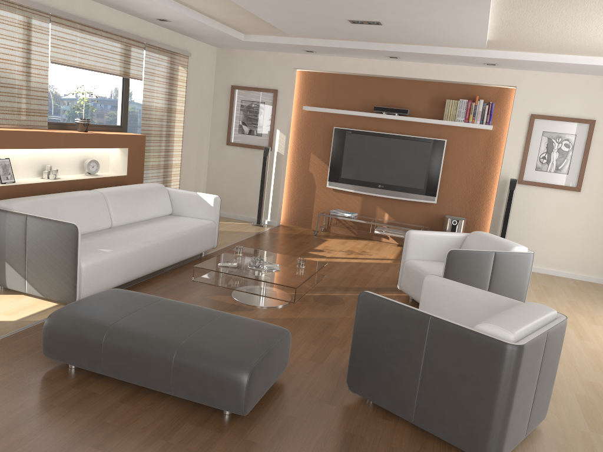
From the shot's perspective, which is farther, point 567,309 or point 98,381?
point 567,309

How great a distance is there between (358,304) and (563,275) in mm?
4827

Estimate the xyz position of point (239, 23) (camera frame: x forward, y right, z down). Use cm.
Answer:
(600, -71, -233)

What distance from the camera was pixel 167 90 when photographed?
670 centimetres

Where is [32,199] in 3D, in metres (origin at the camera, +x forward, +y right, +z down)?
(4.18, -2.15, -0.21)

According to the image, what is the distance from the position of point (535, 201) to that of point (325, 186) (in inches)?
113

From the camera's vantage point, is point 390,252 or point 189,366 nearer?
point 189,366

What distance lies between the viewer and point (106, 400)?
274cm

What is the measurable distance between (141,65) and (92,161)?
1.33 m

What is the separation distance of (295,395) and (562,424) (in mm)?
1562

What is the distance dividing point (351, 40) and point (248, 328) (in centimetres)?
445

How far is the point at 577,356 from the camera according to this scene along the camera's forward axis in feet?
13.4

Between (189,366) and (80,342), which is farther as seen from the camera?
(80,342)

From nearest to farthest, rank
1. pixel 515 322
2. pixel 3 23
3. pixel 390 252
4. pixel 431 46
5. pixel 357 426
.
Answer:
pixel 515 322 → pixel 357 426 → pixel 3 23 → pixel 431 46 → pixel 390 252

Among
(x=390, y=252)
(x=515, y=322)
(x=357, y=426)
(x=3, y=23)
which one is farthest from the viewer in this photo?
(x=390, y=252)

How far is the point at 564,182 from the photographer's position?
6.55m

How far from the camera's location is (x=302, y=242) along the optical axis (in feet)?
22.9

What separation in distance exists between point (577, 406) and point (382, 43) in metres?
4.51

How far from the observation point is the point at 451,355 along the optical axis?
8.45ft

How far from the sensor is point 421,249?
506cm

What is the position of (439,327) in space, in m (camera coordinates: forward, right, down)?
(2.61, 0.69, 0.51)

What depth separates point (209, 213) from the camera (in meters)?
5.81

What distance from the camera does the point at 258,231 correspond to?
7.34 metres
